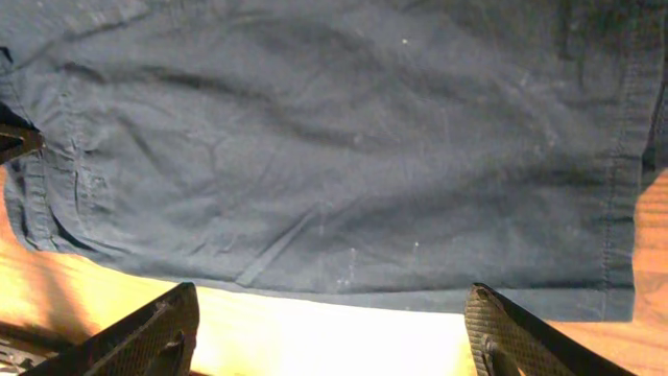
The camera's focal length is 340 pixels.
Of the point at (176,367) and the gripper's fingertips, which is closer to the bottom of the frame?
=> The point at (176,367).
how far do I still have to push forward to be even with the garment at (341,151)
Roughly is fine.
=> 16 cm.
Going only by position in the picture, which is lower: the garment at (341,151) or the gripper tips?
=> The gripper tips.
